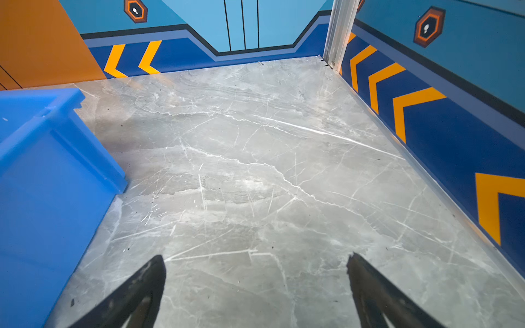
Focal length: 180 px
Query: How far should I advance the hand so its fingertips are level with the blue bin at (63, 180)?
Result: approximately 0.078 meters
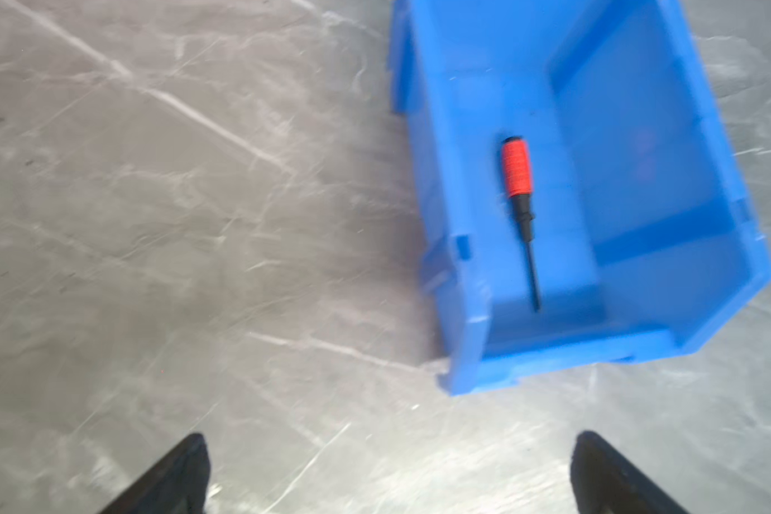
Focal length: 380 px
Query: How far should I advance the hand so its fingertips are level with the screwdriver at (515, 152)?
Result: approximately 0.219 meters
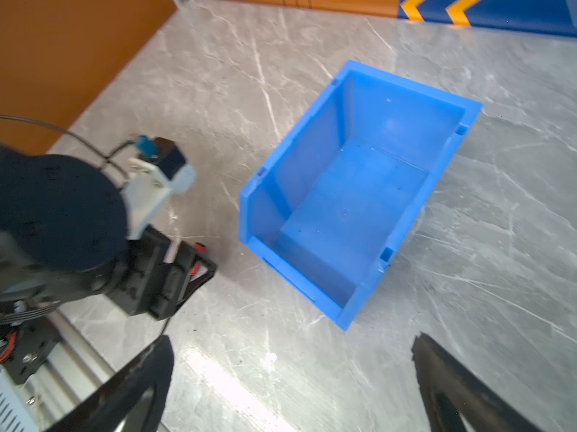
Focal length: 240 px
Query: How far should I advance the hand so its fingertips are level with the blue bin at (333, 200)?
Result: approximately 0.248 meters
